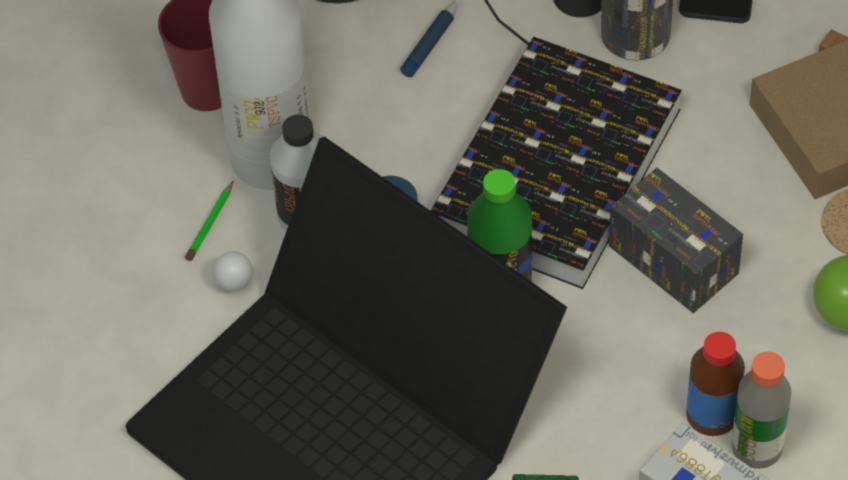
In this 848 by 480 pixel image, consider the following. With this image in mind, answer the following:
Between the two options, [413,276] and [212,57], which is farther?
[212,57]

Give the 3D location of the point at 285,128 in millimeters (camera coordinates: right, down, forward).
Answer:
(-135, -108, 2710)

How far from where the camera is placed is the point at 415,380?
267.8cm

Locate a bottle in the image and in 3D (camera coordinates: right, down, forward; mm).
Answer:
(762, 412), at (311, 159, 2565)

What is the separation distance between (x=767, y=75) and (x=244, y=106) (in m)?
0.543

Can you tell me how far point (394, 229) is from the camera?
104.17 inches

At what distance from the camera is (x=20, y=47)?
2965mm

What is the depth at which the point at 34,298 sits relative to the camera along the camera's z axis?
2783 millimetres

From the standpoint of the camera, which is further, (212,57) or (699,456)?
(212,57)

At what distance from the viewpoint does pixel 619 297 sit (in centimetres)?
276.3

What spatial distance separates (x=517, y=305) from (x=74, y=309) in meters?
0.475

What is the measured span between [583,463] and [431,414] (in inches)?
6.03

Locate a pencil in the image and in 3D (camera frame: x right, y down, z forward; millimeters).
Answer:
[208,223], at (-218, -17, 2819)

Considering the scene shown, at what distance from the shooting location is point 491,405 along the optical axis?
263.1 centimetres

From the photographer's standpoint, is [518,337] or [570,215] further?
[570,215]

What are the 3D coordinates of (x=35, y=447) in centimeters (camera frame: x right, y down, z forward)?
(-37.4, 20.0, 268.5)

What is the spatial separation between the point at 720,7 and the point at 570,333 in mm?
437

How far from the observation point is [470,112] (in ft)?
9.511

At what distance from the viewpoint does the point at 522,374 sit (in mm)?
2600
